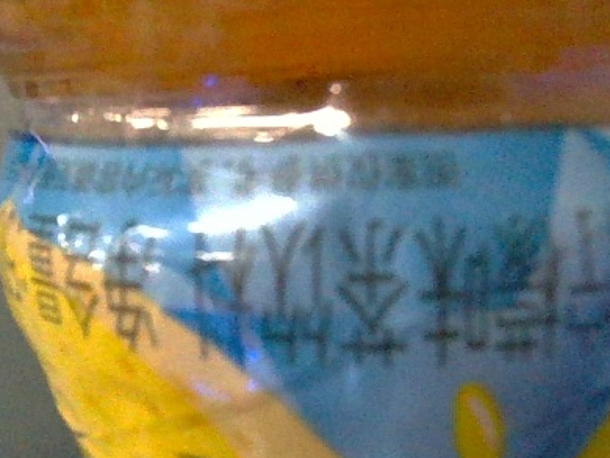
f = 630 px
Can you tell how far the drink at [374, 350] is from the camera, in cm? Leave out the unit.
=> 10.8
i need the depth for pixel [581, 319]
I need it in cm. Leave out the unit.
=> 11.2
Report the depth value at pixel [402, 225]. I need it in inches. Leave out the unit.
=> 4.7
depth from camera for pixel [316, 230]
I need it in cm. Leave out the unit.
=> 12.1
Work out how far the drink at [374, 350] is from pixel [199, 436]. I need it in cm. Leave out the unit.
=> 3.4
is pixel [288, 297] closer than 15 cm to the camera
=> yes
